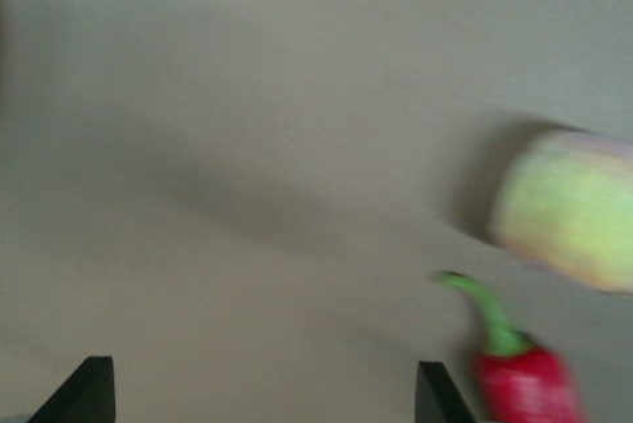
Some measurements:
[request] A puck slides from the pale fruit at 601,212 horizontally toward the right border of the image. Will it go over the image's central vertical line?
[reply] No
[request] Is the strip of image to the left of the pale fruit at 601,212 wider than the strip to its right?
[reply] Yes
